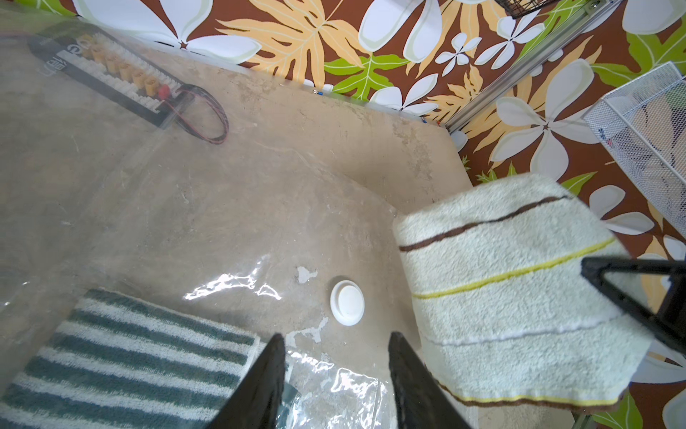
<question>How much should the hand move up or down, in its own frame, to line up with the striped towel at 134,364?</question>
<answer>3.8 inches down</answer>
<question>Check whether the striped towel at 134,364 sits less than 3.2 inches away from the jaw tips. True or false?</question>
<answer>false</answer>
